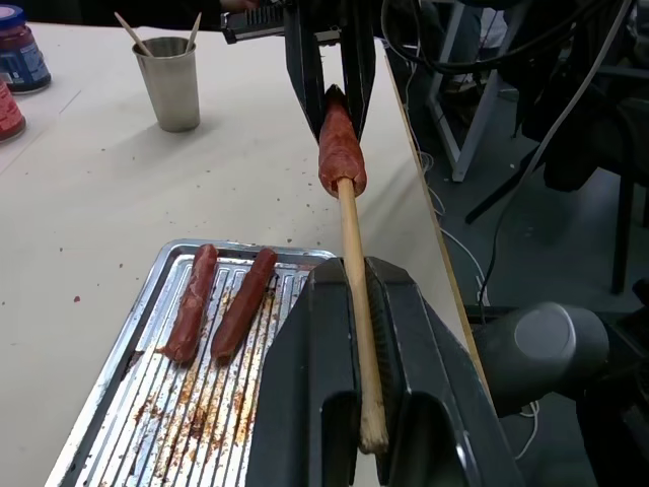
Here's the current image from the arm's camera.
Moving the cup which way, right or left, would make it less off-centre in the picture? right
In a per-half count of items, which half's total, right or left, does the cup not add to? right
